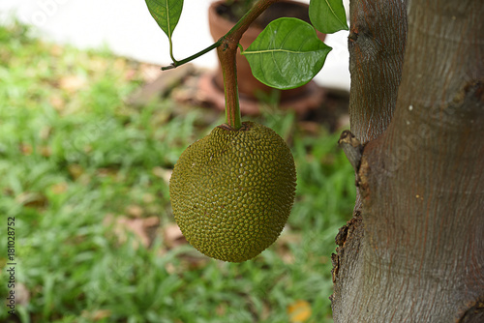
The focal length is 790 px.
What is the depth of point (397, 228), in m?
0.92
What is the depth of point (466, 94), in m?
0.82
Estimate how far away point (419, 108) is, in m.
0.85
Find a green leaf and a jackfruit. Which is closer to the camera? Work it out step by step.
Green leaf: at (287, 54), depth ≈ 98.2 cm
Jackfruit: at (233, 191), depth ≈ 108.4 cm
Comparison: 98.2 < 108.4
Closer to the camera: green leaf
